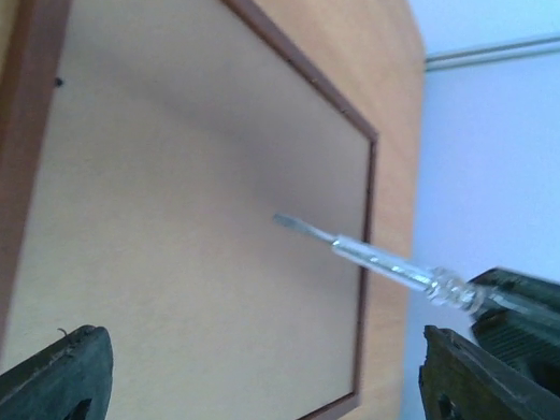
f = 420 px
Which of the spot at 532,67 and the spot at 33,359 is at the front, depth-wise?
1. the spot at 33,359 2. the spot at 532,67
1.
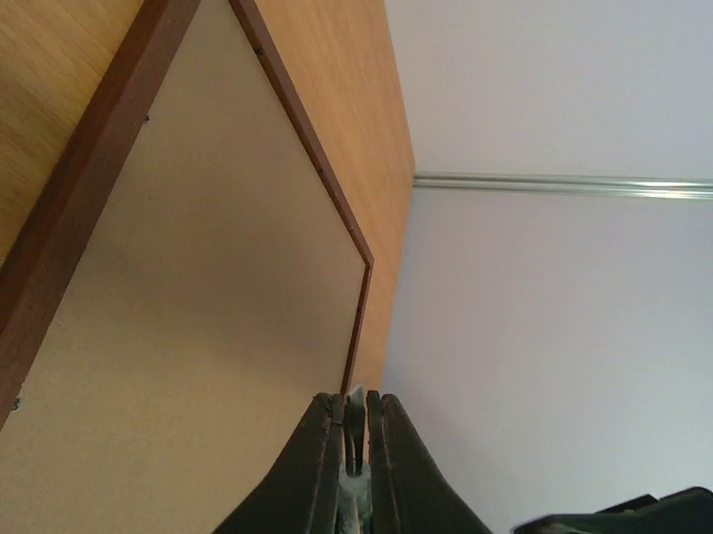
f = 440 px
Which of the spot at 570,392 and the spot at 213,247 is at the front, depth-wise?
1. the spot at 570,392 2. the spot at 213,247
2.
